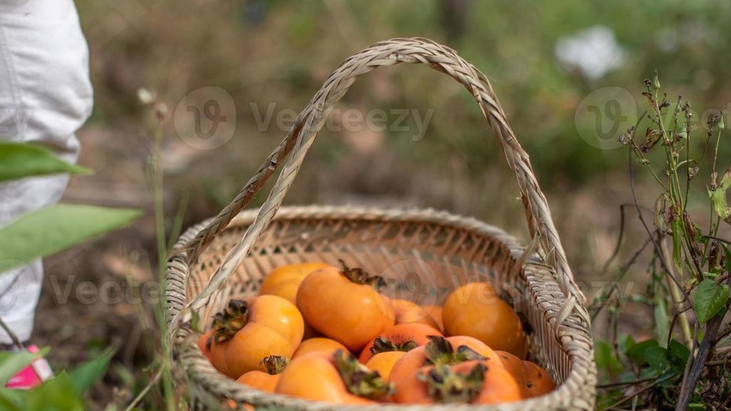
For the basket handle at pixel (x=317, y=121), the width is 262 mm.
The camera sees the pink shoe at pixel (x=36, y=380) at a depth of 1151 mm.
